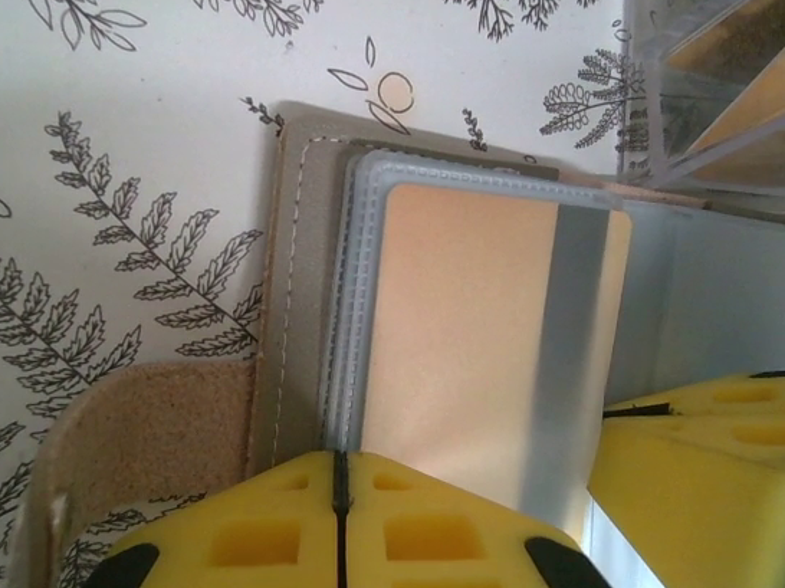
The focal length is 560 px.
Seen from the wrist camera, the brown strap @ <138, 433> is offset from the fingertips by 3.1 cm left.
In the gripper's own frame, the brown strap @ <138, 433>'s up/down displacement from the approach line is 1.2 cm up.
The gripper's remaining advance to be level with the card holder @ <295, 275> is 1.3 cm.
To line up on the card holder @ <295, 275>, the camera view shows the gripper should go up.
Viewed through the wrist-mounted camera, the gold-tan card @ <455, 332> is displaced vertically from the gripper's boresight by 2.1 cm up.
